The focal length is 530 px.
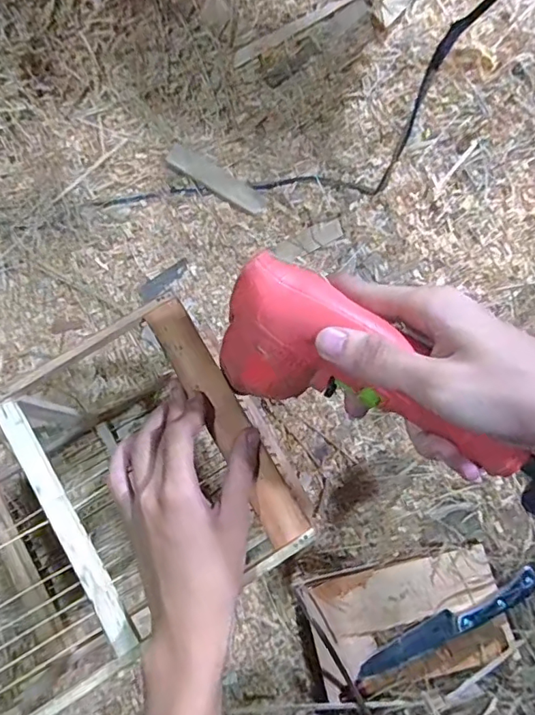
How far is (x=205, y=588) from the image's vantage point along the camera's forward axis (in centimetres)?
31.6

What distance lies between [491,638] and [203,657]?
36.6cm

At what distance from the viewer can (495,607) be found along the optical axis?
52.6 centimetres

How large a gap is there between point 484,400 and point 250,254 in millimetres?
455

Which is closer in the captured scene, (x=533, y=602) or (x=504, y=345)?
(x=504, y=345)

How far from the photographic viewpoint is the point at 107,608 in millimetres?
357

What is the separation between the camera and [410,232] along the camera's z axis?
2.075ft

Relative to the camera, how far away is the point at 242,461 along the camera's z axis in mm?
362

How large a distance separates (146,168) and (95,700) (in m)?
0.604

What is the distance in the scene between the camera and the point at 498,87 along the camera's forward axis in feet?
2.166

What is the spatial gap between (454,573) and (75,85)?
2.383ft

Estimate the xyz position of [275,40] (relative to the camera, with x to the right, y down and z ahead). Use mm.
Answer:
(11, -410, 685)

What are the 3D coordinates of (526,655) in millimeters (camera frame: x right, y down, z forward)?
(261, 300, 529)

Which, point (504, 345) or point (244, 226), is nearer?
point (504, 345)

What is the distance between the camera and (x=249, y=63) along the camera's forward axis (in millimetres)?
688

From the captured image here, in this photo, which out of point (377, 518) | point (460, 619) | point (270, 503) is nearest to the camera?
point (270, 503)

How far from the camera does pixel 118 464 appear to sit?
370 millimetres

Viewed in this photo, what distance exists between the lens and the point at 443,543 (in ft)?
1.807

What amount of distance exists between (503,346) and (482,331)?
0.038ft

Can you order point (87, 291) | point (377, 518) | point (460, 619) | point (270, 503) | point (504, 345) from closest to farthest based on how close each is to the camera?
point (504, 345) → point (270, 503) → point (460, 619) → point (377, 518) → point (87, 291)

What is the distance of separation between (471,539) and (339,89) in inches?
21.89

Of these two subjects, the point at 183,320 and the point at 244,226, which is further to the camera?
the point at 244,226

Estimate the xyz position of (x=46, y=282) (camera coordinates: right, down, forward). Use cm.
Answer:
(-27.1, -9.1, 64.6)
